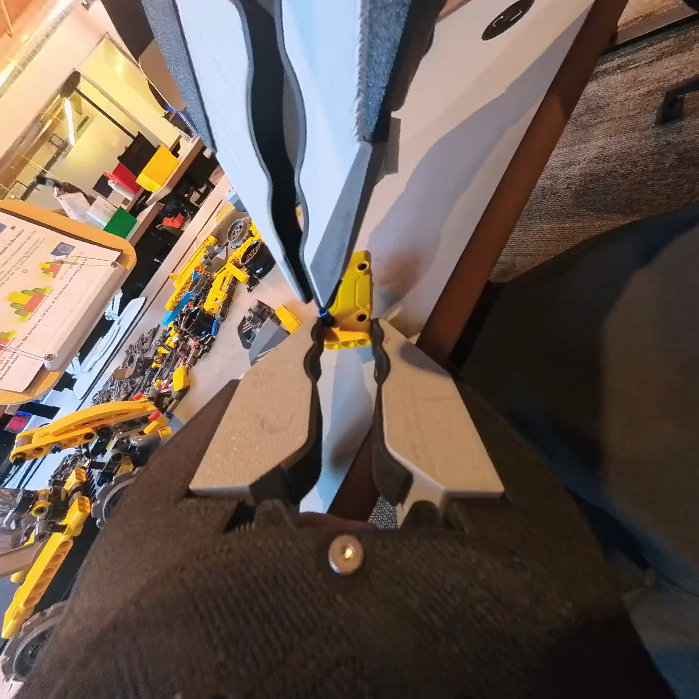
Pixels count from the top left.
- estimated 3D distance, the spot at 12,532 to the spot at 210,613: 353 millimeters.
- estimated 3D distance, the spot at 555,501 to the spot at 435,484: 24 millimeters.
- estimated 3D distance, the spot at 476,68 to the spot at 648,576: 341 millimeters.
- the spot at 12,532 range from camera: 248 millimeters.
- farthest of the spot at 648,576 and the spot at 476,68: The spot at 476,68.
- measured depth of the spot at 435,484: 64 millimeters.
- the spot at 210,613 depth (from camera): 43 millimeters.
